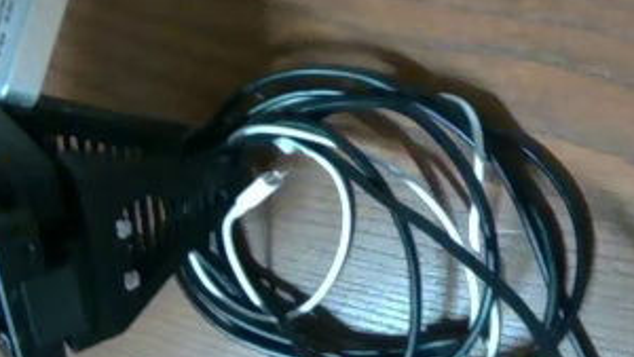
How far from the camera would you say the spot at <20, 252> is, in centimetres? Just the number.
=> 21.1
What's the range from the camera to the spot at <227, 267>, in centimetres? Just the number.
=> 30.3
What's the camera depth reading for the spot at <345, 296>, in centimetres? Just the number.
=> 28.8
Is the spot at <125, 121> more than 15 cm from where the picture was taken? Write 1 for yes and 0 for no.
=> 1
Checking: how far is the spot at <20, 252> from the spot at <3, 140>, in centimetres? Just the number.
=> 3.7
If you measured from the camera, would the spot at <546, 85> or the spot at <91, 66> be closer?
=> spot at <546, 85>
